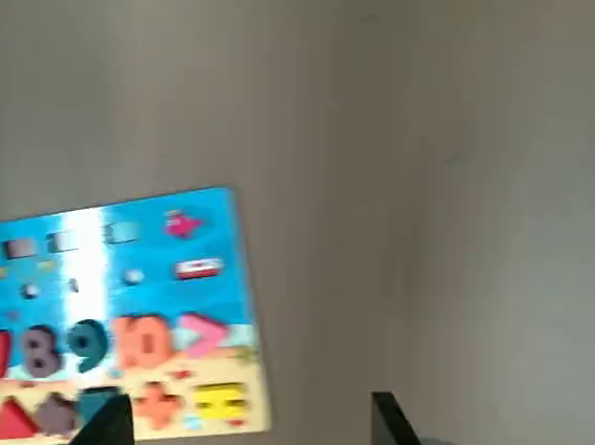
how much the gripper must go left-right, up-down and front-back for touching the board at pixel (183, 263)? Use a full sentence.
The three-part move needed to put the fingertips on the board at pixel (183, 263) is 5.7cm to the left, 3.3cm up and 12.8cm forward.
